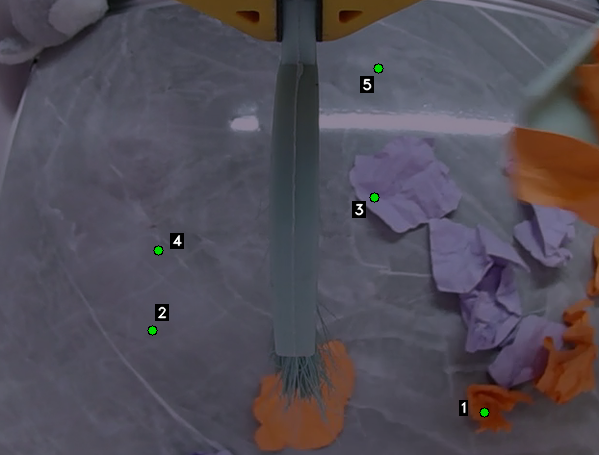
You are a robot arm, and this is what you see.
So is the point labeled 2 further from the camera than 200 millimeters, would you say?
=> Yes.
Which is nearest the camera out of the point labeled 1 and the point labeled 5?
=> The point labeled 1.
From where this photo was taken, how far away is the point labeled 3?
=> Approximately 323 millimeters.
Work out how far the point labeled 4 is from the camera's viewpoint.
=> Approximately 320 millimeters.
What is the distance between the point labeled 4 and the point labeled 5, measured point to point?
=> Approximately 254 millimeters.
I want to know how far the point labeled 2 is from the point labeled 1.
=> Approximately 273 millimeters.
